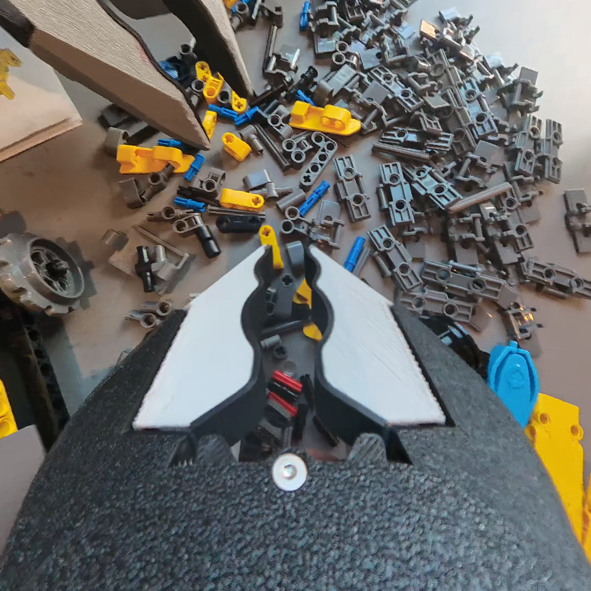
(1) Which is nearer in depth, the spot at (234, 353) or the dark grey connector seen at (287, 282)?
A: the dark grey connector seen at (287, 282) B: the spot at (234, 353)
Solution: B
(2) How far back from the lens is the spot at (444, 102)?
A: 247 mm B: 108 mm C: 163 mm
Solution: C
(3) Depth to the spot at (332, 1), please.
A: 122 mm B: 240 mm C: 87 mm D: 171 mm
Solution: D
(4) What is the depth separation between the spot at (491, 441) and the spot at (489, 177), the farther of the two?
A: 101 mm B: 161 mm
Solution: A
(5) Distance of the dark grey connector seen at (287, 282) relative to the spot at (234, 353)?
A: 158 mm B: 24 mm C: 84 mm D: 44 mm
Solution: C
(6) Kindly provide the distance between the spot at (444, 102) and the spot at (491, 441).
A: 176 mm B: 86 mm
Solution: A
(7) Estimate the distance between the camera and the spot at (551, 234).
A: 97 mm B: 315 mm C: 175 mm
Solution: C
